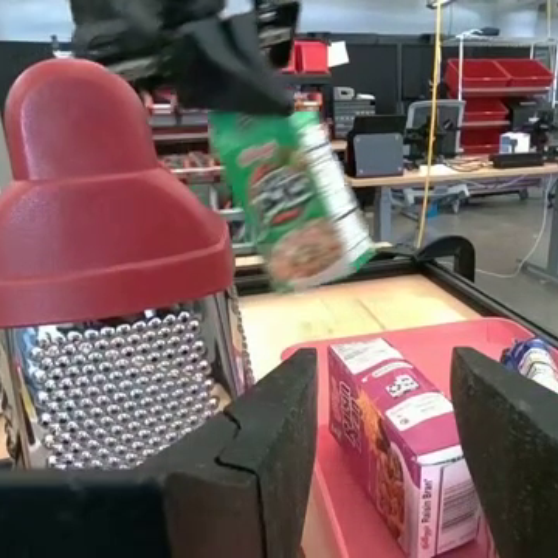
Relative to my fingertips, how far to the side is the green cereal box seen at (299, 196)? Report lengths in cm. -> My estimate is 3 cm left.
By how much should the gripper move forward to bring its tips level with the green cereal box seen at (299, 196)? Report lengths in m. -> 0.24 m.
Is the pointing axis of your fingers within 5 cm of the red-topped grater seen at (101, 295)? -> no
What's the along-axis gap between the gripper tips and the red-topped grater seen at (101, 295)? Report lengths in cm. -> Close to 4 cm.
